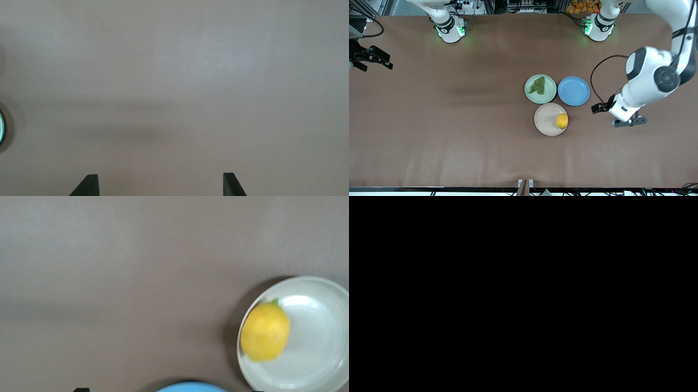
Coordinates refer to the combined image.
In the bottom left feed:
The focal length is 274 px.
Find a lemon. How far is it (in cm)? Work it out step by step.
Position in the image: (265, 331)
Opposite edges: (261, 361), (269, 302)
Size in the image = √((269 − 261)² + (361 − 302)²) = 60 px
Real size ≈ 8.4 cm
Distance from the camera = focal length × real size / size in the image = 274 × 8.4 / 60 = 38.4 cm
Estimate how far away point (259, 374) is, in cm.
43.2
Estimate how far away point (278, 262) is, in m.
0.413
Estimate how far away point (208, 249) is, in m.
0.403
